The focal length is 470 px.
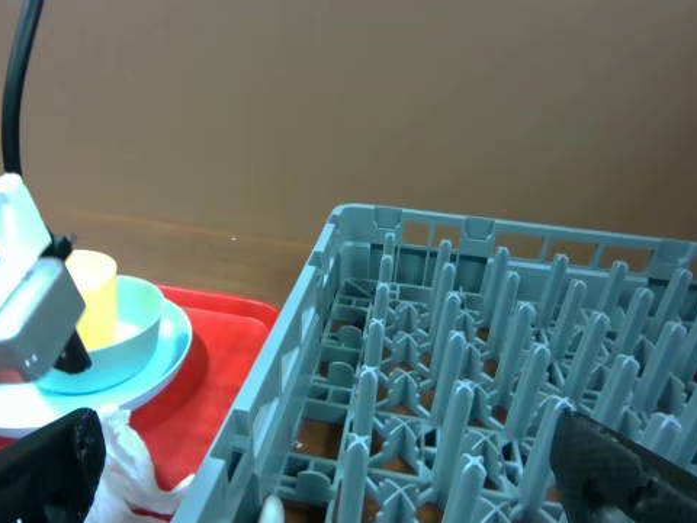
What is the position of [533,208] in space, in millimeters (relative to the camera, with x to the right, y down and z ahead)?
(226, -65, 586)

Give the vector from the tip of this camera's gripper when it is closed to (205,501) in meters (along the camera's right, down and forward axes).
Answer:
(-0.049, 0.055, 0.077)

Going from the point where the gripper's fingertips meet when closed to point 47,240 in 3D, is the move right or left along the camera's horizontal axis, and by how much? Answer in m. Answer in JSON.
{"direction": "left", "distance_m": 0.107}

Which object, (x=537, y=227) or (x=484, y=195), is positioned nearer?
(x=537, y=227)

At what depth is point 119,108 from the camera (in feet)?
2.05

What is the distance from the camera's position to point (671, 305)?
0.45 m

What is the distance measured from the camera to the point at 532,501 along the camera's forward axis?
0.913 ft

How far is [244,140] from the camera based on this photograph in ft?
2.01

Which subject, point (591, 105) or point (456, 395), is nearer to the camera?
point (456, 395)

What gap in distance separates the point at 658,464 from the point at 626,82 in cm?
55.7

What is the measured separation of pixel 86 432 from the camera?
0.09 m

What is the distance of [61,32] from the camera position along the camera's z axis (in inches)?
23.48

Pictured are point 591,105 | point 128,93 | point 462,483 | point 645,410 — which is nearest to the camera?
point 462,483

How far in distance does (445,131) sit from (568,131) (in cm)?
13.7

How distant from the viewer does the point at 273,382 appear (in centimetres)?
25.1

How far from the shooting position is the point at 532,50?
51.7 centimetres

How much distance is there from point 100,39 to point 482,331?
1.938 feet

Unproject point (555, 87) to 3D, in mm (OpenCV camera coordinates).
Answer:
(229, -192, 529)

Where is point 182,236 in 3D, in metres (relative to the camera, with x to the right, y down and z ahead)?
(-0.228, -0.035, 0.635)

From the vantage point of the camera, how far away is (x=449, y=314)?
1.272ft

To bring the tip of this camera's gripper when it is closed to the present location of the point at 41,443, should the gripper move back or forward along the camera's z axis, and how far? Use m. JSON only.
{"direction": "back", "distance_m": 0.022}

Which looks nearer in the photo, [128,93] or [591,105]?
[591,105]

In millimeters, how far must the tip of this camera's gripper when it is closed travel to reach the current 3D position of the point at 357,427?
238

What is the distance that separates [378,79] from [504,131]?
0.525 feet

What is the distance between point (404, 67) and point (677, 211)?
0.36 metres

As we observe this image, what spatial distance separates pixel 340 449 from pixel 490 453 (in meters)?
0.10

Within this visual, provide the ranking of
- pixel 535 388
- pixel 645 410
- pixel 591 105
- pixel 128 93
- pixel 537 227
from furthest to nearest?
pixel 128 93 > pixel 591 105 > pixel 537 227 > pixel 645 410 > pixel 535 388
